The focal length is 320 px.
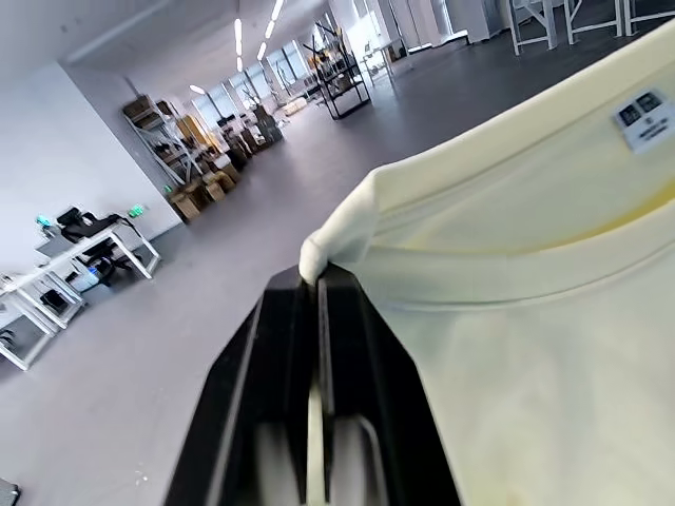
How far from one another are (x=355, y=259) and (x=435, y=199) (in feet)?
0.10

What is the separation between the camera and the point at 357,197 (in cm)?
8.2

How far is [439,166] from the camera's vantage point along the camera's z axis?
8.9cm

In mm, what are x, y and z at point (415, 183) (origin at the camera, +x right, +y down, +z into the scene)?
(21, -23, 87)

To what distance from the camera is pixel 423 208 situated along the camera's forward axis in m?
0.09

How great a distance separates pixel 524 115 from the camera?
0.09 metres

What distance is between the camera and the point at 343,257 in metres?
0.08

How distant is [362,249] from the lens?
3.35 inches

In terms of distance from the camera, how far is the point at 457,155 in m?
0.09

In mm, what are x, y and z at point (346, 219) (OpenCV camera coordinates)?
(2, -12, 81)

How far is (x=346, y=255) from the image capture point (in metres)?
0.08

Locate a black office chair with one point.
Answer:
[79,221]

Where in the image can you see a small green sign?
(41, 221)
